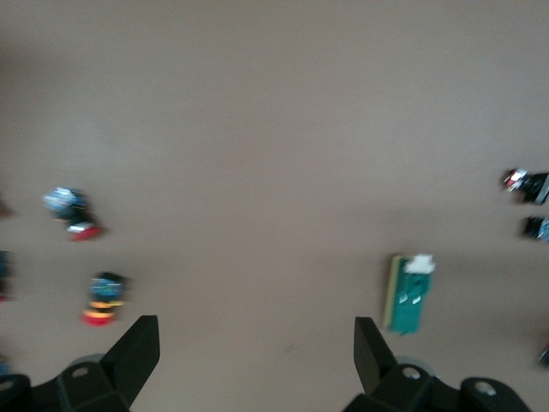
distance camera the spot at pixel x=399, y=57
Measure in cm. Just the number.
51.1
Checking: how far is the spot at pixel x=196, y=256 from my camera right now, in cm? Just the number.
52.4
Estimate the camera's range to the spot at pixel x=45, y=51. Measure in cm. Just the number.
47.5
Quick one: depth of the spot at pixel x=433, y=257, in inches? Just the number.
21.7
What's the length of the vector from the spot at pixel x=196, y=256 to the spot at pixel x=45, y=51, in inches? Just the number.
14.6
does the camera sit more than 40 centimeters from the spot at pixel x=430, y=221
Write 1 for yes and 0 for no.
1
